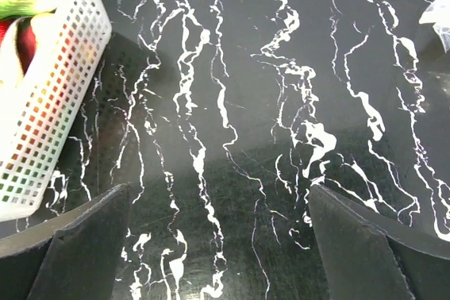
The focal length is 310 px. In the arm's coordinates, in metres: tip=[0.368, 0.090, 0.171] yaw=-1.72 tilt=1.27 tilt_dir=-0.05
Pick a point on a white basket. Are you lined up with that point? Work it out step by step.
White basket: pixel (9, 185)
Going straight down, the gripper lands at: (271, 234)
Error right in the picture ~ -0.248 m
Error up in the picture ~ 0.048 m
Picture right, in the arm's axes = (cos(yaw), sin(yaw)) = (cos(-1.72), sin(-1.72)) = (-0.149, -0.989)
Picture up, in the arm's axes = (-sin(yaw), cos(yaw)) = (0.989, -0.149)
Move = error right * picture right + error up * picture up = -0.248 * (-0.149, -0.989) + 0.048 * (0.989, -0.149) = (0.084, 0.238) m
Goal = tip + move = (0.368, 0.090) + (0.084, 0.238) = (0.452, 0.328) m
Distance to move = sqrt(0.084**2 + 0.238**2) = 0.252 m
Lined up (within 0.02 m)? 0.252 >= 0.02, so no
